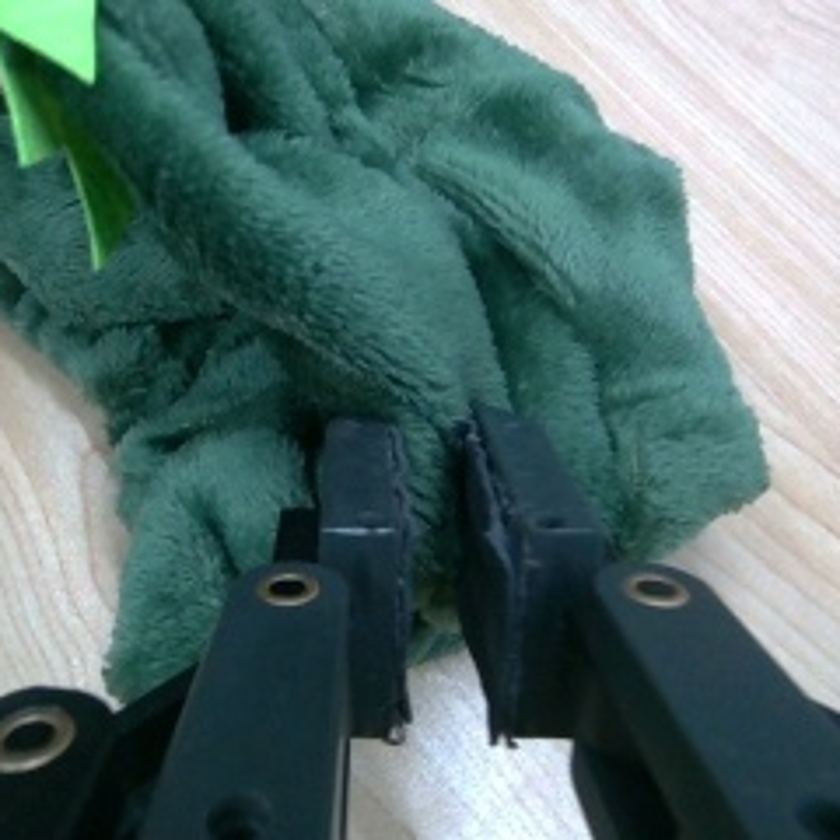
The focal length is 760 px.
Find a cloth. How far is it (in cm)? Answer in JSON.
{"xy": [404, 257], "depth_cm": 10.0}
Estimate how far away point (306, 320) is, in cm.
9.4
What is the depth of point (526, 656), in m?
0.08
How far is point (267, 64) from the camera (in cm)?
12.1
